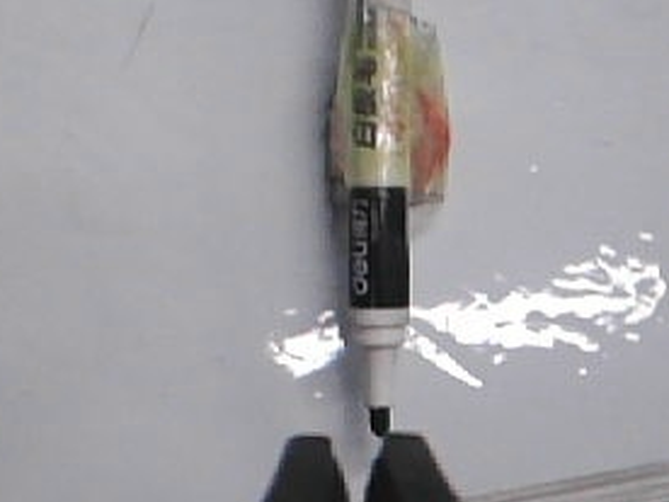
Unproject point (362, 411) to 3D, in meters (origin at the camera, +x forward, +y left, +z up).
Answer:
(0.294, -0.007, -0.039)

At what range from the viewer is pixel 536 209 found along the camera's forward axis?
0.300 m

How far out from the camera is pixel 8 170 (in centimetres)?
28.7

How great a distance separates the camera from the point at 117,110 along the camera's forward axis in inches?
11.43

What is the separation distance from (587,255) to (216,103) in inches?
3.96

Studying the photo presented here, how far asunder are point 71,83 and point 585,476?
15.9 cm

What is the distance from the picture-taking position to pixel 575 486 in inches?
11.78

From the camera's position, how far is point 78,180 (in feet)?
0.947

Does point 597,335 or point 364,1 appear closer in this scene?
point 364,1

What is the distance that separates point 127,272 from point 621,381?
0.126 metres

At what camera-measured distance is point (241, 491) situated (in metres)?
0.290

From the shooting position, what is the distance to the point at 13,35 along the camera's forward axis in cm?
28.9

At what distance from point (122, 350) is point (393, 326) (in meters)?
0.066

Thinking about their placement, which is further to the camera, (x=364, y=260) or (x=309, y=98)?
(x=309, y=98)

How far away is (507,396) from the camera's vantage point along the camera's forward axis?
0.298 m

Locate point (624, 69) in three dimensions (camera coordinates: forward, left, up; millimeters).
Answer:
(304, -74, 47)

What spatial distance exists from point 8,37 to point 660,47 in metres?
0.164

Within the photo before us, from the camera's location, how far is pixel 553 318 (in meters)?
0.300

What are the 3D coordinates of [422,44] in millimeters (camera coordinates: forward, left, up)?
(280, -21, 49)

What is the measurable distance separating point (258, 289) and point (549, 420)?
0.079 meters
